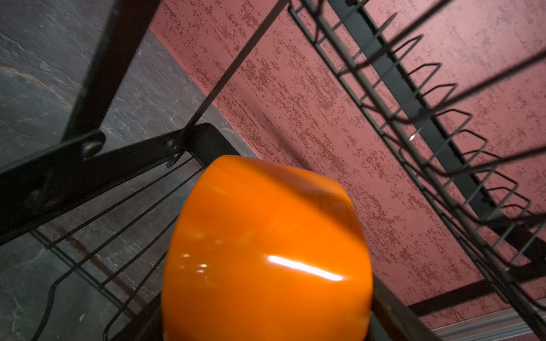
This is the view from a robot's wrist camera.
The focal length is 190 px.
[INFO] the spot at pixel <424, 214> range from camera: 415 mm
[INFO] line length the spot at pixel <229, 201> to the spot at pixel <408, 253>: 545 mm
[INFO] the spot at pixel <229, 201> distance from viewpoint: 71 mm
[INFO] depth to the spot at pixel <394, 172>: 403 mm
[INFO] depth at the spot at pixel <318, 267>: 62 mm
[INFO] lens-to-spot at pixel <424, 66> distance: 325 mm
